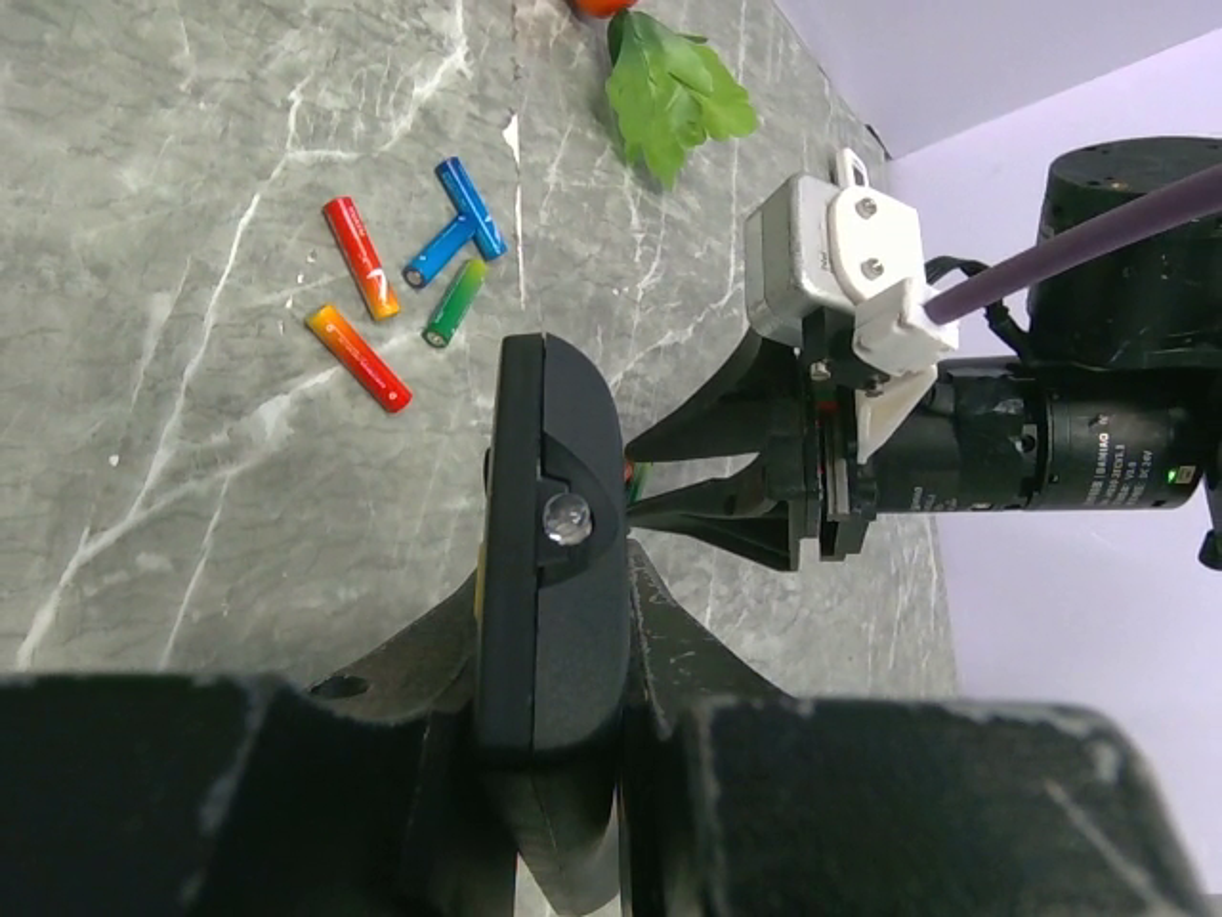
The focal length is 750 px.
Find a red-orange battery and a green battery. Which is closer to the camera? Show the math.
Red-orange battery: pixel (340, 214), depth ≈ 25.8 cm
Green battery: pixel (447, 316), depth ≈ 28.9 cm
Compare the depths: 25.8 < 28.9
Closer to the camera: red-orange battery
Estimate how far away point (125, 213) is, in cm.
21.1
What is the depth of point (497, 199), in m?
0.334
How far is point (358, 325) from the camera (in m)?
0.265
